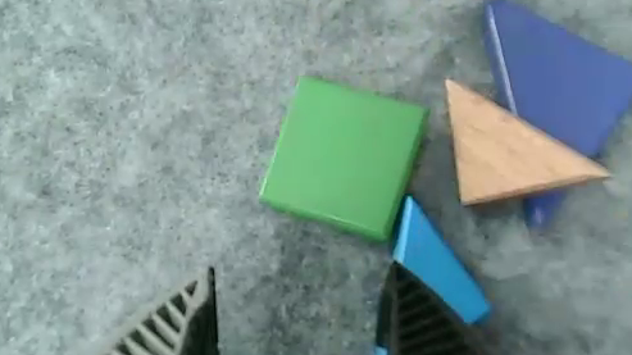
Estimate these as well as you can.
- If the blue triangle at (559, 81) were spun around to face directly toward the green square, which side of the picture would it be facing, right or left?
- Left.
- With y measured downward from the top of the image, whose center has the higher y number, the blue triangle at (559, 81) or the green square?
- The green square.
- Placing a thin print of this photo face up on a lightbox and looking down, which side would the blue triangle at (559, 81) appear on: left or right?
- Right.
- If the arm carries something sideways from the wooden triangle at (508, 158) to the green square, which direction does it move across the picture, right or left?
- Left.
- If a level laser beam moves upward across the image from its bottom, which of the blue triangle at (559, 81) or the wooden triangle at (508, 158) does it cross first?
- The wooden triangle.
